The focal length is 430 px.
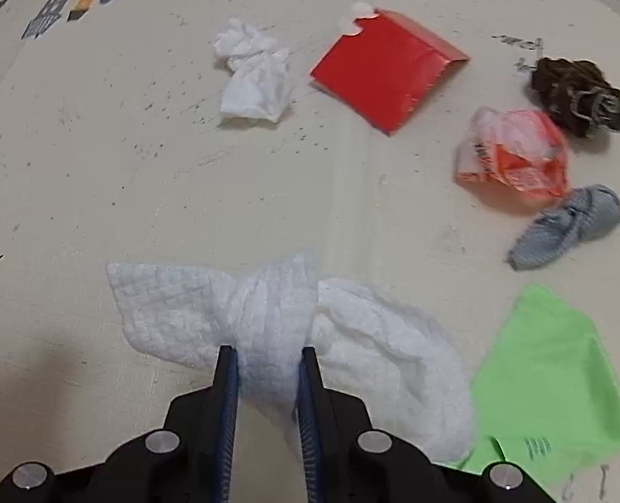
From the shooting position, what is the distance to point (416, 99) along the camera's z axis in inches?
12.85

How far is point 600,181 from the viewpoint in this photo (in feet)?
1.060

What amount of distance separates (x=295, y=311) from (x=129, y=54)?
0.399m

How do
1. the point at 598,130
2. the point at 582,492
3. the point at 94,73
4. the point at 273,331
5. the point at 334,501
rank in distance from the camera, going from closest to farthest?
the point at 334,501 < the point at 273,331 < the point at 582,492 < the point at 598,130 < the point at 94,73

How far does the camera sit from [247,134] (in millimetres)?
342

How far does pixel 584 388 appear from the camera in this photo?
0.832 feet

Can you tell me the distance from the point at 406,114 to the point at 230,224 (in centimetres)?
16.5

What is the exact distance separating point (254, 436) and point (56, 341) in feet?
0.529

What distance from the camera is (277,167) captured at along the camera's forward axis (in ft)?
1.076

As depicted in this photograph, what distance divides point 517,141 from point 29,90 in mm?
480

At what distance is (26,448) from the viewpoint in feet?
0.780

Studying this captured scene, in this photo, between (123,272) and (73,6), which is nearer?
(123,272)

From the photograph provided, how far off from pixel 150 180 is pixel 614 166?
0.420 metres

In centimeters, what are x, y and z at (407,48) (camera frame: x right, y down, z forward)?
(8.5, -16.8, 32.7)

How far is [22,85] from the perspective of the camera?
0.386 metres

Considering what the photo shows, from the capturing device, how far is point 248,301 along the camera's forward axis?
4.82 inches

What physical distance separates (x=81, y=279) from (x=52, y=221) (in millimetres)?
67

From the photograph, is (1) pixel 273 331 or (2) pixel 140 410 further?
(2) pixel 140 410

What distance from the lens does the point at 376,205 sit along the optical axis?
0.313 meters

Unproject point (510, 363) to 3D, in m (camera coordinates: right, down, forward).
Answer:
(0.138, 0.075, 0.264)

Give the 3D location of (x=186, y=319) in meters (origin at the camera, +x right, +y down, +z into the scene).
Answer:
(-0.036, 0.020, 0.124)

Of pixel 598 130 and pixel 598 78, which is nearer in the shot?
pixel 598 78

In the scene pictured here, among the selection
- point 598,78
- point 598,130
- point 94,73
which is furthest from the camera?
point 94,73
